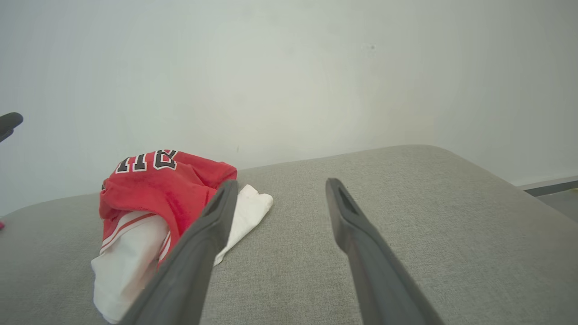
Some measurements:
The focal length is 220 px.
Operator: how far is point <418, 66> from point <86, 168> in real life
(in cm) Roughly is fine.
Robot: 99 cm
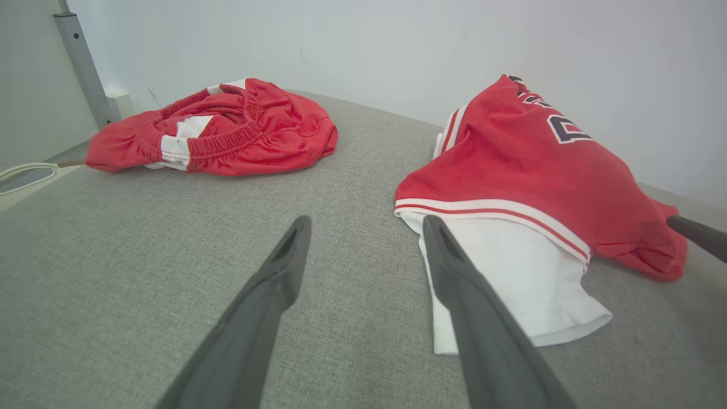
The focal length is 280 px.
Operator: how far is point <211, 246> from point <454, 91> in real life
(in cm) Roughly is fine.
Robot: 57 cm
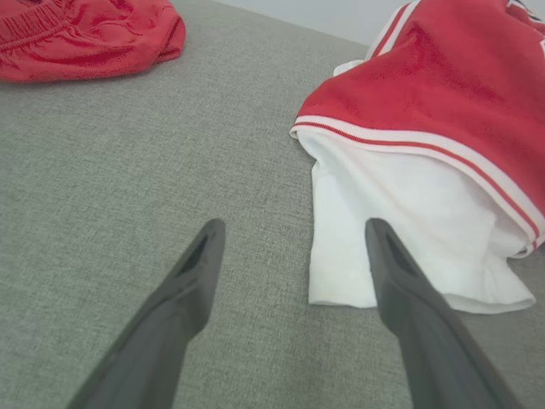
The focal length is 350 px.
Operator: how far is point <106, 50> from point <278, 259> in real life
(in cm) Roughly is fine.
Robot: 18 cm
